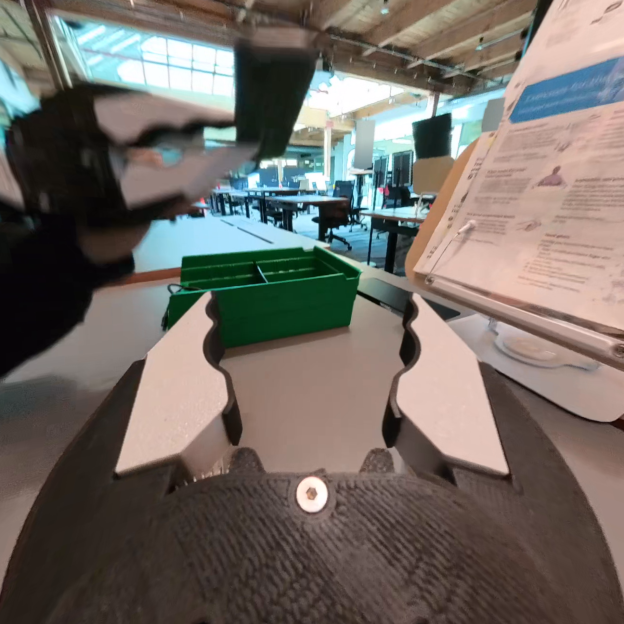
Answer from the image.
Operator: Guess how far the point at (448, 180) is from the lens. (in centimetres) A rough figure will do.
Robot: 40 centimeters or so.
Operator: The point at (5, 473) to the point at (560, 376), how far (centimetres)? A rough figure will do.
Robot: approx 60 centimeters
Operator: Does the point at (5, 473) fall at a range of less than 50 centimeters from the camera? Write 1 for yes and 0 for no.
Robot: 1
